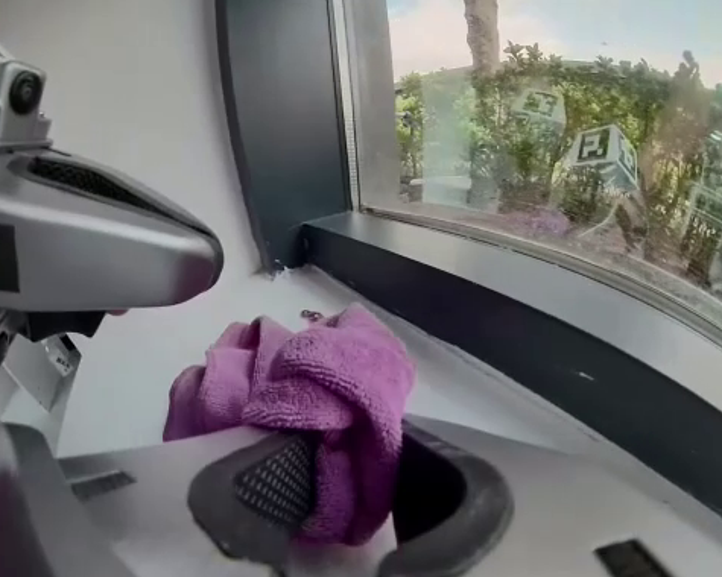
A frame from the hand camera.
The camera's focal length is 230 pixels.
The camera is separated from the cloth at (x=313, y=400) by 7 cm.
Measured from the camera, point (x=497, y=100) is 14 cm away.
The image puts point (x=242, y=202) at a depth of 23 cm.
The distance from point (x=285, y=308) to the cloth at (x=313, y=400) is 15 cm.
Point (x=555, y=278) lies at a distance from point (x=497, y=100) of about 15 cm.
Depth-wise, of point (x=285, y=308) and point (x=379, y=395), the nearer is point (x=379, y=395).
